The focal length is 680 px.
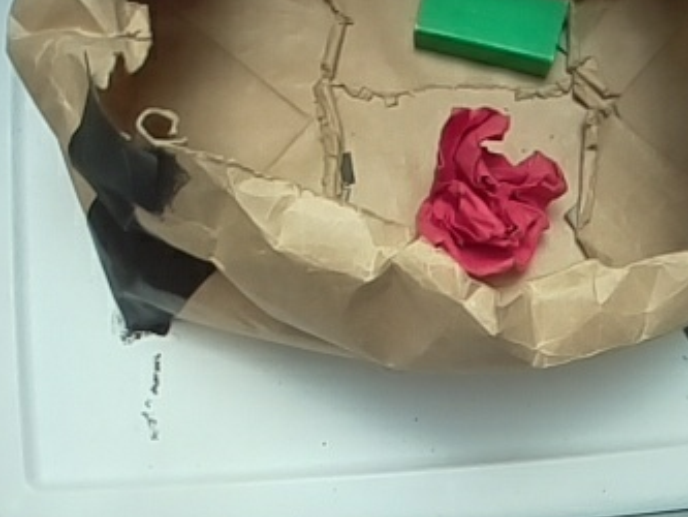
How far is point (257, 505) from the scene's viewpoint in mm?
271

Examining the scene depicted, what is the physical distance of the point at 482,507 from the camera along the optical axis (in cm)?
26.4

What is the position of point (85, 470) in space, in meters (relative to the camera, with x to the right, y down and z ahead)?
(-0.109, 0.088, 0.280)

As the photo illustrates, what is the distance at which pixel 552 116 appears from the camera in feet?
0.989

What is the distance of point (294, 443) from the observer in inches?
10.86

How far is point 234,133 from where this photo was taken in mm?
309

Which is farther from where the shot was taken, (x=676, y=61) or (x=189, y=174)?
(x=676, y=61)

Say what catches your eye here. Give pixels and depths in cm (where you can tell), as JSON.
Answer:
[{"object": "green block", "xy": [492, 21], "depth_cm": 29.8}, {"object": "brown paper bowl", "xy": [362, 288]}, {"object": "red paper", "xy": [492, 197], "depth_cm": 27.2}]

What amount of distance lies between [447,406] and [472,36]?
0.156 m

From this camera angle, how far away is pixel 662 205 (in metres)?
0.288

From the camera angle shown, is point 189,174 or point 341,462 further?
point 341,462

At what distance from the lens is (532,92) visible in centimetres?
30.4

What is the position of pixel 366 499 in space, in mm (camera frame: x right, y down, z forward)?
(9, 97, 268)

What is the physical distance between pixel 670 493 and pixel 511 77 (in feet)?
0.620

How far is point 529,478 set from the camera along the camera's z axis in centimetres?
26.5

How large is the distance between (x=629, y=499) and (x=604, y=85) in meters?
0.176

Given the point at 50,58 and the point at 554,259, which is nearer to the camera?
the point at 50,58

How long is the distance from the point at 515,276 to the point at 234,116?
0.460 ft
